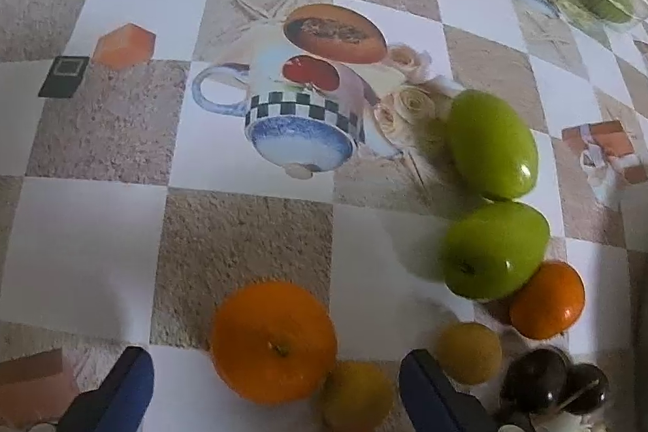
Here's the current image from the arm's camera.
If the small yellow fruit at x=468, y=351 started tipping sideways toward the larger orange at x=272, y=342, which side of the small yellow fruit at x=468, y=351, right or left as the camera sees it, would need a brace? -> Left
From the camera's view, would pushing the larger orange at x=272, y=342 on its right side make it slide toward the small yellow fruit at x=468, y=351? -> No
